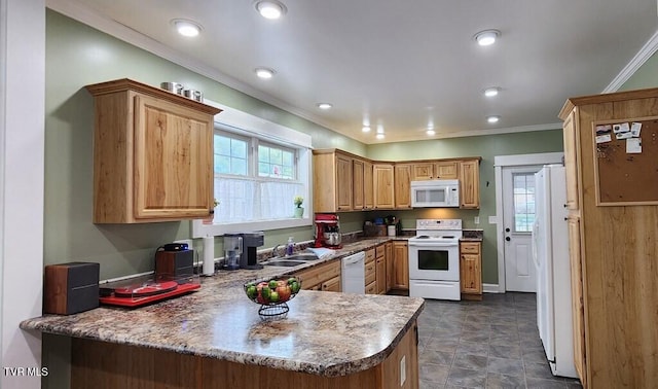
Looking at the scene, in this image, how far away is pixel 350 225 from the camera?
6.12 meters

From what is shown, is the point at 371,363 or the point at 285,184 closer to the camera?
the point at 371,363

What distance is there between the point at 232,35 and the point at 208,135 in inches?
27.7

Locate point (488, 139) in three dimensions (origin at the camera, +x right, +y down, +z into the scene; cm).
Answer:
(257, -89, 629)

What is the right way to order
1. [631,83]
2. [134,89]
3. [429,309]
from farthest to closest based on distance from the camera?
[429,309] > [631,83] > [134,89]

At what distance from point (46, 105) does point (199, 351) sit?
1.63m

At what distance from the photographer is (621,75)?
3.56 meters

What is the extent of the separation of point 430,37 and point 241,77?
65.5 inches

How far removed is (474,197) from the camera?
20.2 ft

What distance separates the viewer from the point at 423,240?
6.00 metres

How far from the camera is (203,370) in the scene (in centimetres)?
172

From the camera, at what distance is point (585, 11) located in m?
2.42

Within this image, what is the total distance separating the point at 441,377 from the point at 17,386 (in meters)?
2.85

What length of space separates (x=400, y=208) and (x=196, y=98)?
446 cm

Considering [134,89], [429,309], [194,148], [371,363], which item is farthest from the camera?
[429,309]

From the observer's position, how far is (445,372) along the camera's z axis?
10.9ft

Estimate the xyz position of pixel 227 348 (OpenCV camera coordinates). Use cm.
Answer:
(-37, 56, 141)

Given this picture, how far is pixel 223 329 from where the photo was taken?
1635mm

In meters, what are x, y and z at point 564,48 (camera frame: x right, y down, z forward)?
(1.81, -1.11, 2.99)

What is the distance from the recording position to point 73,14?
2223 millimetres

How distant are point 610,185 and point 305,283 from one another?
238 cm

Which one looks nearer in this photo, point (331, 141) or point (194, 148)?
point (194, 148)

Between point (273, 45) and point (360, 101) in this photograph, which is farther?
point (360, 101)
